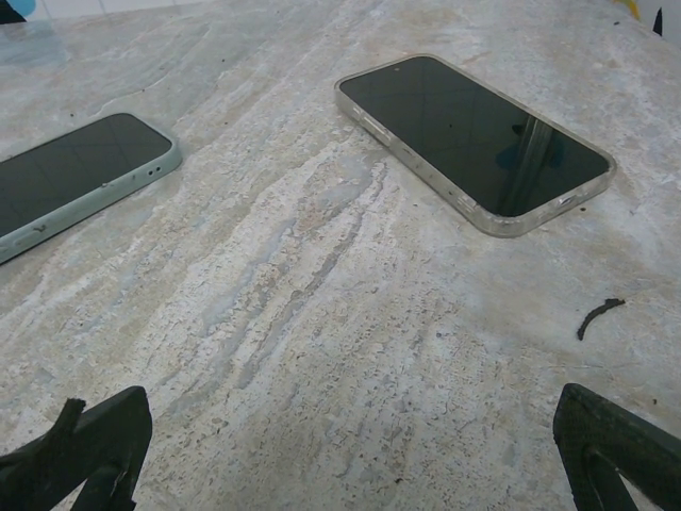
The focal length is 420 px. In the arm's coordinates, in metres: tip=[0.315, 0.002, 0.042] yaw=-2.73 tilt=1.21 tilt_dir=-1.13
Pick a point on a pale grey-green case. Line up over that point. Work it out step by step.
Pale grey-green case: pixel (106, 192)
Where the gripper would land: (362, 459)
Offset right in the picture ≈ -0.124 m
Offset up in the picture ≈ 0.125 m
Picture right, in the arm's axes = (cos(yaw), sin(yaw)) = (cos(-2.73), sin(-2.73)) = (-0.916, -0.400)
Picture up, in the arm's axes = (-sin(yaw), cos(yaw)) = (0.400, -0.916)
Move = offset right * picture right + offset up * picture up = -0.124 * (-0.916, -0.400) + 0.125 * (0.400, -0.916) = (0.164, -0.065) m
New position = tip + move = (0.315, 0.002) + (0.164, -0.065) = (0.479, -0.063) m
Distance to move = sqrt(0.164^2 + (-0.065)^2) = 0.176 m
Lined up before moving (within 0.02 m)? 0.176 >= 0.02, so no
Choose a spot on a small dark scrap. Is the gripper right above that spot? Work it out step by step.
Small dark scrap: pixel (594, 313)
Where the gripper would land: (362, 459)
Offset right in the picture ≈ 0.084 m
Offset up in the picture ≈ 0.046 m
Picture right, in the arm's axes = (cos(yaw), sin(yaw)) = (cos(-2.73), sin(-2.73)) = (-0.916, -0.400)
Picture up, in the arm's axes = (-sin(yaw), cos(yaw)) = (0.400, -0.916)
Move = offset right * picture right + offset up * picture up = 0.084 * (-0.916, -0.400) + 0.046 * (0.400, -0.916) = (-0.059, -0.076) m
New position = tip + move = (0.315, 0.002) + (-0.059, -0.076) = (0.256, -0.074) m
Distance to move = sqrt((-0.059)^2 + (-0.076)^2) = 0.096 m
Lined up (within 0.02 m)? 0.096 >= 0.02, so no
